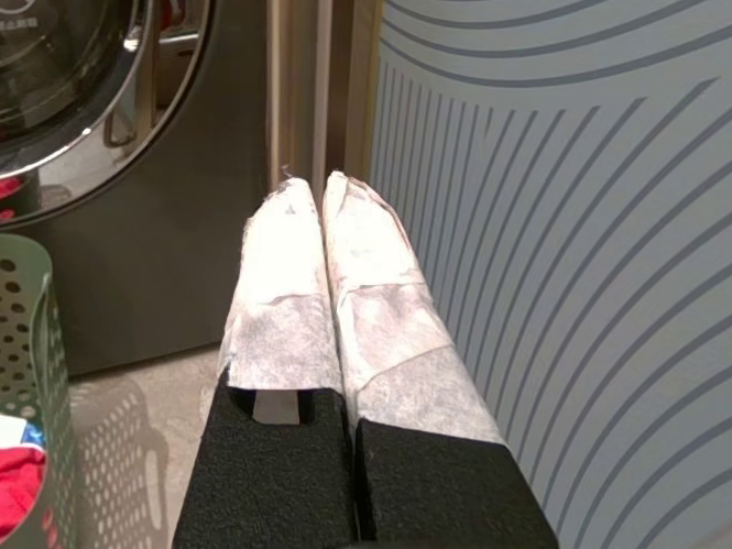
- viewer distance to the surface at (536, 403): 33 centimeters
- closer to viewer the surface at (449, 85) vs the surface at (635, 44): the surface at (635, 44)
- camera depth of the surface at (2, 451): 76 centimeters
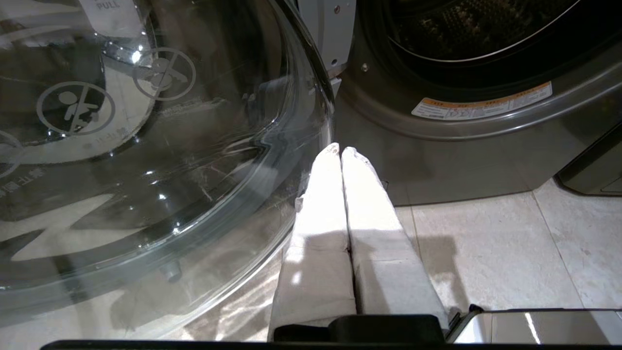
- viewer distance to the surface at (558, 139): 62 centimeters
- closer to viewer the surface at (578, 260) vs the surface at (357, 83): the surface at (357, 83)
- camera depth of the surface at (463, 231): 78 centimeters
